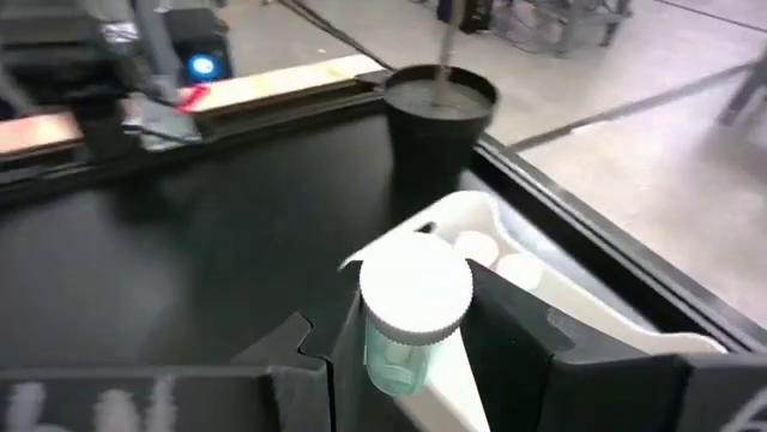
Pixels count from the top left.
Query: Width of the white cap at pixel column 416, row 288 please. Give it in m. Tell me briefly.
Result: The white cap at pixel column 416, row 288 has a width of 0.026 meters.
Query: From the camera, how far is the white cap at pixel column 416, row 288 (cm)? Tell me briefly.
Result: Measured from the camera, the white cap at pixel column 416, row 288 is 8.5 centimeters away.
